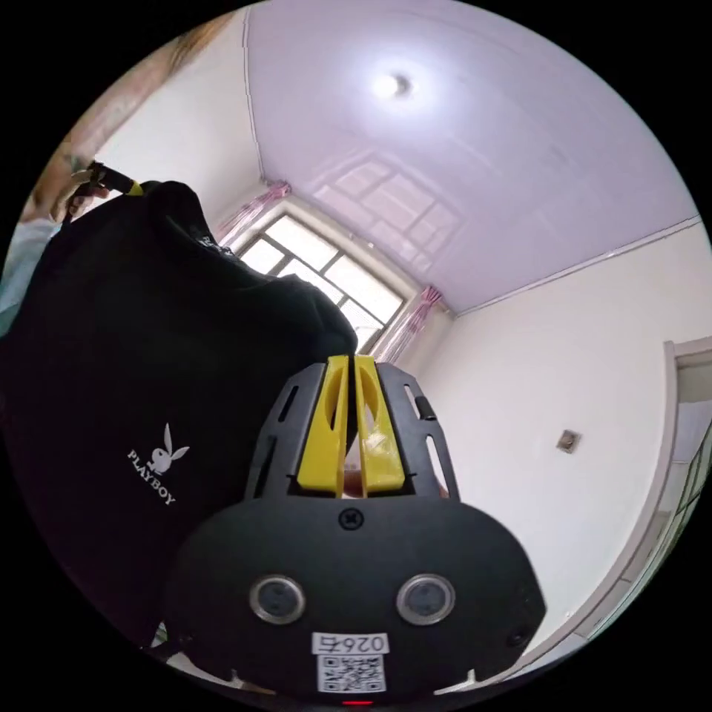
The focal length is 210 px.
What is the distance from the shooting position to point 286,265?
347.8 centimetres

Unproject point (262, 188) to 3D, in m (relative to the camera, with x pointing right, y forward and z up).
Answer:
(-1.852, 2.957, 3.309)

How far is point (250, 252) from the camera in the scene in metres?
3.31

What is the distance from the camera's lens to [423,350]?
3488mm

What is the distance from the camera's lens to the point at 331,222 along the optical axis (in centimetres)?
322.8

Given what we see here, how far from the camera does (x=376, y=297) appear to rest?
3761 mm

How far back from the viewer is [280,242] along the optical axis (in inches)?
135.18

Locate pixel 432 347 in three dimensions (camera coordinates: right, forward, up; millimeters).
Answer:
(1314, 3513, 225)

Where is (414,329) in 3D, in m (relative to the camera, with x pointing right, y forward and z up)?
(0.958, 3.396, 0.514)

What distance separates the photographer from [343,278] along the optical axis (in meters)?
3.67

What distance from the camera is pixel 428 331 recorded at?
349.4cm

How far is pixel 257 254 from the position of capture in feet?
10.98
